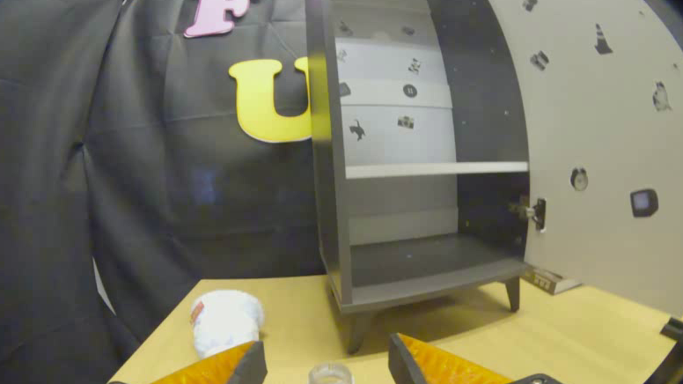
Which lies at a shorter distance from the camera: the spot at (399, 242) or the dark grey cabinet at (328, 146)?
The dark grey cabinet at (328, 146) is closer.

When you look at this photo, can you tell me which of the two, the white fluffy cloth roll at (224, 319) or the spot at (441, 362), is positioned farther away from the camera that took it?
The white fluffy cloth roll at (224, 319) sits farther back.

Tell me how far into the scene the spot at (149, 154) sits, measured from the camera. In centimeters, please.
Depth: 70.7 cm.

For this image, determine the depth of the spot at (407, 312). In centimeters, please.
About 55.1 cm from the camera.

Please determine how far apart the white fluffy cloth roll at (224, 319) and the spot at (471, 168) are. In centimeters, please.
~48.3 cm

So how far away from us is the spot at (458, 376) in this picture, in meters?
About 0.090 m.

